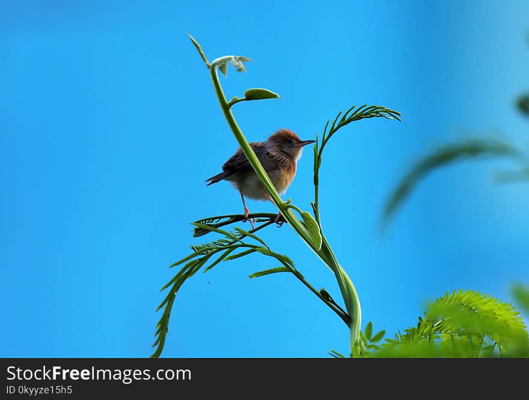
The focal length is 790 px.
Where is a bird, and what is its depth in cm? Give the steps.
Position in the image: (272, 163)
Edges: (207, 185), (314, 140)
Apparent size = sqrt((314 - 207)^2 + (185 - 140)^2) = 116 px
Real size ≈ 9.2 cm
Depth = focal length * real size / apparent size = 790 * 9.2 / 116 = 62.7 cm
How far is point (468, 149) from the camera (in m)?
0.304
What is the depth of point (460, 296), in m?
0.383
